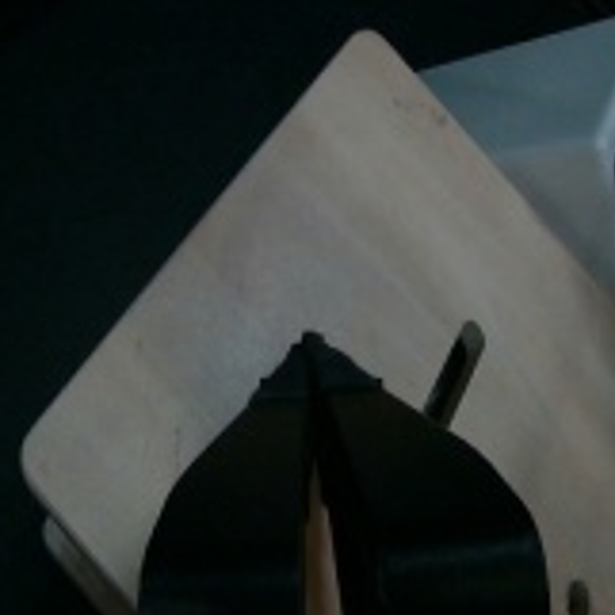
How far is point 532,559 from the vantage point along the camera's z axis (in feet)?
0.24

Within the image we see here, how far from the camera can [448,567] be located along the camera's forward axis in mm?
73

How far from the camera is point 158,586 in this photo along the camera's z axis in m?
0.07

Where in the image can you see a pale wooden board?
[380,219]

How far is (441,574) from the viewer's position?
0.07m
